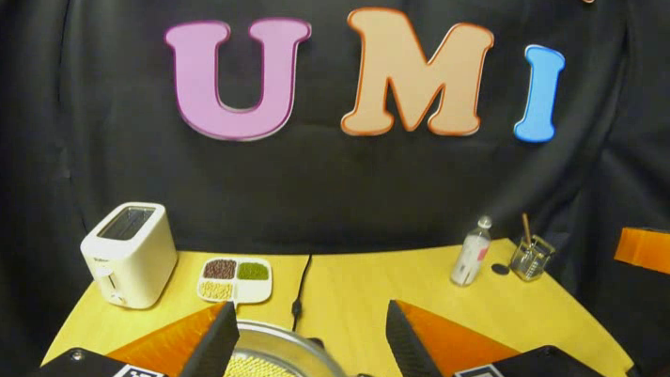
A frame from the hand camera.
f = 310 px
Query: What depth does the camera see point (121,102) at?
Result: 48.8 cm
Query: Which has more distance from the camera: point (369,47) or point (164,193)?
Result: point (164,193)
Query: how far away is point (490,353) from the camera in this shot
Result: 8.2 cm
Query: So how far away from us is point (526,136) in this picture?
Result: 68.7 cm
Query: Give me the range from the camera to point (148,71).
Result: 47.4 cm
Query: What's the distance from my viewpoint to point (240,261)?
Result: 62.6 cm
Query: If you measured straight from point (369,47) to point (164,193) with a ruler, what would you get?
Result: 55.4 cm
